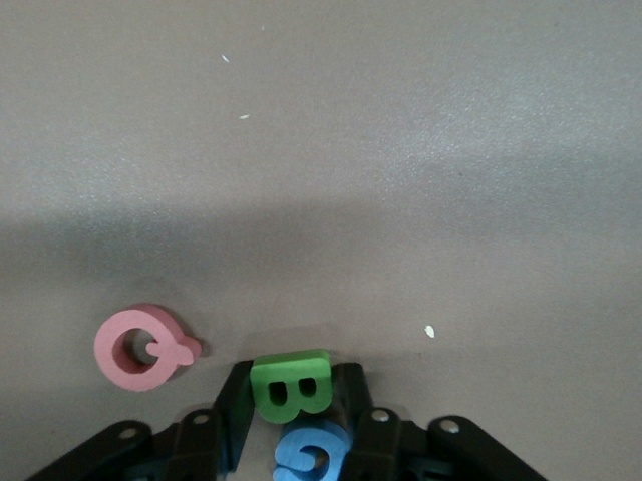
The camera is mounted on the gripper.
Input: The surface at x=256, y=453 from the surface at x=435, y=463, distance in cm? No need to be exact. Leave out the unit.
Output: 9
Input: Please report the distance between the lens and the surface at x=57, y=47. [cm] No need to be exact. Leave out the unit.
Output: 14
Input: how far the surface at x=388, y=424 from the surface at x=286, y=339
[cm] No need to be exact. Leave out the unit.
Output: 6
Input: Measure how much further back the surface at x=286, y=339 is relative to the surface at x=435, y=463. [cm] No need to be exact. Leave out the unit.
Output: 5
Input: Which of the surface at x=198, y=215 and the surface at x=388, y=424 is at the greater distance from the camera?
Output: surface at x=198, y=215
